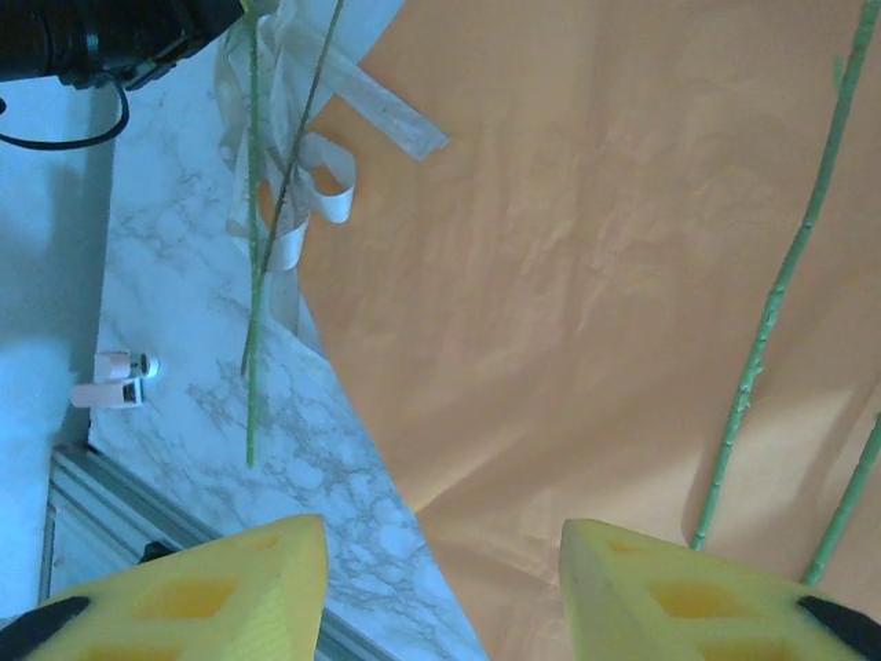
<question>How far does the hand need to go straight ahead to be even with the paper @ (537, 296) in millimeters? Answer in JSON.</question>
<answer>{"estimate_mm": 223}</answer>
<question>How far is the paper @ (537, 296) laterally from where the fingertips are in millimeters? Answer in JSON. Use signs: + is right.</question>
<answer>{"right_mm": 53}</answer>
